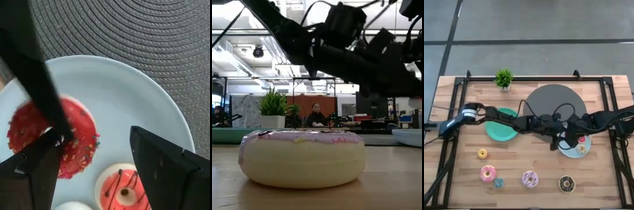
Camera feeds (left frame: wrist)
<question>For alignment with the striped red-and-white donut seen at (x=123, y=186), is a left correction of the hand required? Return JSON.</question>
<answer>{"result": false}</answer>
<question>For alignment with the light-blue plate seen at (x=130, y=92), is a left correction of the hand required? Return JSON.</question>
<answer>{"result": false}</answer>
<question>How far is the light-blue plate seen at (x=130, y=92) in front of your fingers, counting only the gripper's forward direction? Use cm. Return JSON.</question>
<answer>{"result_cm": 6.5}</answer>
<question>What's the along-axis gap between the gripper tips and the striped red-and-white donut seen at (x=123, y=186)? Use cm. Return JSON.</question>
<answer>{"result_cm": 2.5}</answer>
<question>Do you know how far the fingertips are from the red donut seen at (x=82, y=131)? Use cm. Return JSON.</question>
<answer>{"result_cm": 1.4}</answer>
